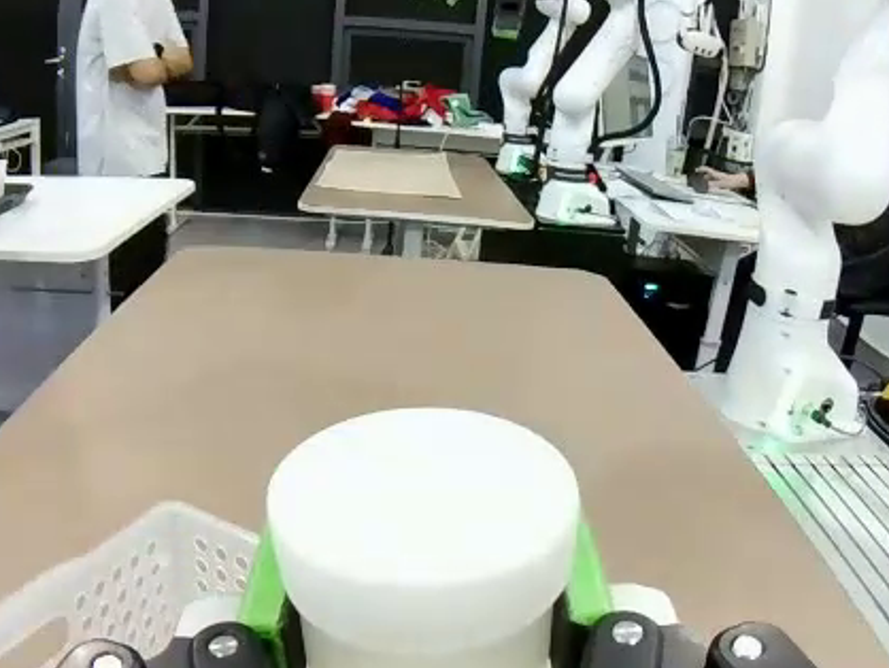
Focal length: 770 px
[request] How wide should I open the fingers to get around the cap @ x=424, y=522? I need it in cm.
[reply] 4.4cm
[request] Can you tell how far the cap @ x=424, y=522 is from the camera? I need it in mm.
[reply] Close to 107mm.
